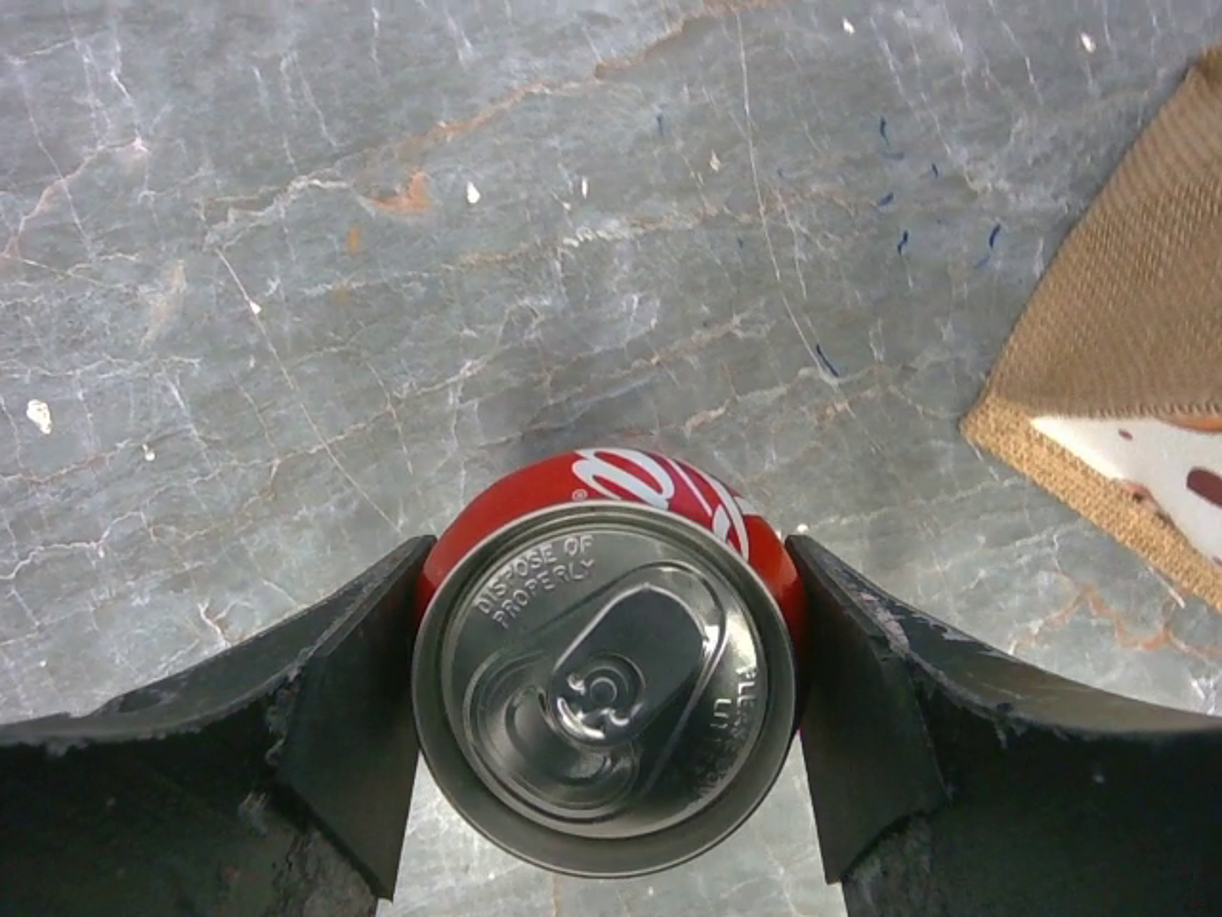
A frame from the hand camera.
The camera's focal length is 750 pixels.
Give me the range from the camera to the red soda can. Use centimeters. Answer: 10.3
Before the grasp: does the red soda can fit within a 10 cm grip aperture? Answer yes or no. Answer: yes
